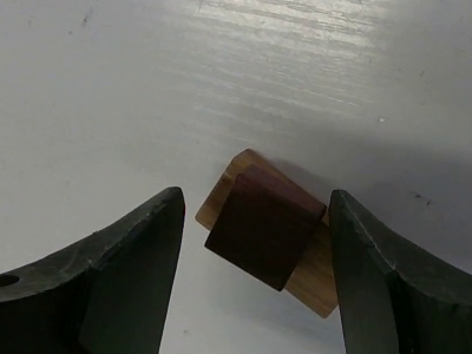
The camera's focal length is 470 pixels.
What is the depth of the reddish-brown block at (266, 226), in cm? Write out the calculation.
Actual size ≈ 2.8 cm
Opposite edges: (224, 203), (305, 248)
Size in pixels = √((305 − 224)² + (248 − 203)²) = 93 px
Depth = focal length × actual size ÷ size in pixels = 470 × 2.8 ÷ 93 = 14.2 cm
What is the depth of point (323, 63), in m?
0.159
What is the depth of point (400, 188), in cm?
16.0
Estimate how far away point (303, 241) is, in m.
0.142
